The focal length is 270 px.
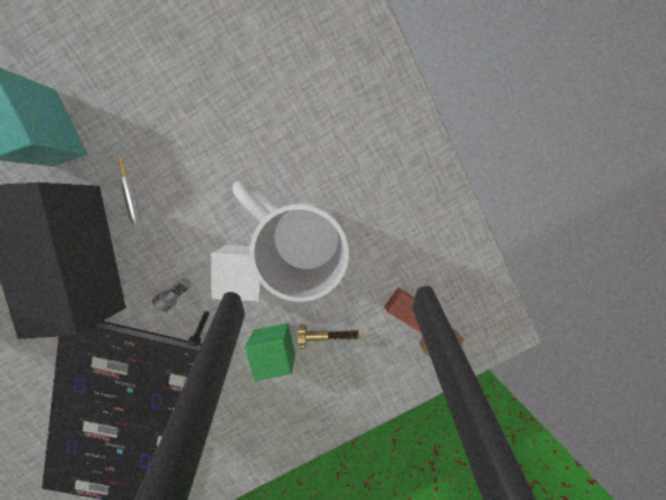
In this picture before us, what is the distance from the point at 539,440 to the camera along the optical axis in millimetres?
459

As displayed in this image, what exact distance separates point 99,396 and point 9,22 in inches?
13.30

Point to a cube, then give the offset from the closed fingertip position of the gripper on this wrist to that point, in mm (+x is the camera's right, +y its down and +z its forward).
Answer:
(234,274), offset (-81, 1, 128)

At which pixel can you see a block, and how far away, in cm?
(271, 352), 24.5 cm

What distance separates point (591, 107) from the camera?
0.863 metres

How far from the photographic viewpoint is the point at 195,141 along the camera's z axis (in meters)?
0.243

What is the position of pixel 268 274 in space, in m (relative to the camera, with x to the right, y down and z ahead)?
(-0.048, 0.018, 0.201)

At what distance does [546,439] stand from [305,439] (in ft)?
1.418

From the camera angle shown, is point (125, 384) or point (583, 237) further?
point (583, 237)

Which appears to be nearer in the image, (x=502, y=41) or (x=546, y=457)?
(x=546, y=457)

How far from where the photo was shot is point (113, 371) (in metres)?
0.268

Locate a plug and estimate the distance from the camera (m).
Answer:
(129, 194), 0.241 m

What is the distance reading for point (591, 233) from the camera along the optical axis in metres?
0.941

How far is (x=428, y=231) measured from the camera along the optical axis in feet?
0.871

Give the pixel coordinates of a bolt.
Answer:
(323, 335)

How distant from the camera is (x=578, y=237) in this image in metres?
0.942

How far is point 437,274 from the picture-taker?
0.274m

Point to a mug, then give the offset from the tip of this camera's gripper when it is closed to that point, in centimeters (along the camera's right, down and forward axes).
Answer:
(294,246), offset (-3.5, -2.2, 16.1)

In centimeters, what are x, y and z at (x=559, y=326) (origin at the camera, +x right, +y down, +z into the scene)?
(84.2, 28.2, 100.4)

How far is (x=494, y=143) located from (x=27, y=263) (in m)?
1.067

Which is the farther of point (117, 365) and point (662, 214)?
point (662, 214)

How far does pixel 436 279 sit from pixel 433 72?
2.695 ft
